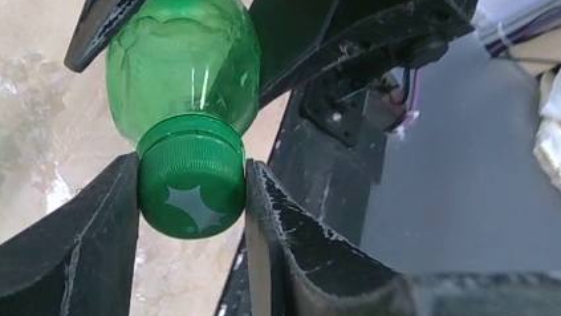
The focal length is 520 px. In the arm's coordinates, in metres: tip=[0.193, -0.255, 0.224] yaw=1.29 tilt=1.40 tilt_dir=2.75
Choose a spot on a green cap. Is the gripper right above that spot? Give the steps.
Green cap: at (191, 185)
Where the gripper would land: (190, 167)
Offset right in the picture ~ -0.006 m
Offset up in the picture ~ -0.009 m
Picture right, in the arm's axes = (cos(yaw), sin(yaw)) = (cos(1.29), sin(1.29)) = (0.277, 0.961)
Picture up, in the arm's axes = (-sin(yaw), cos(yaw)) = (-0.961, 0.277)
Move = offset right * picture right + offset up * picture up = -0.006 * (0.277, 0.961) + (-0.009) * (-0.961, 0.277) = (0.007, -0.008) m
Target = tip + move = (0.193, -0.255) + (0.007, -0.008) = (0.200, -0.263) m
Length of the move = sqrt(0.007**2 + (-0.008)**2) = 0.011 m
Lined up (within 0.02 m)? 0.011 < 0.02, so yes
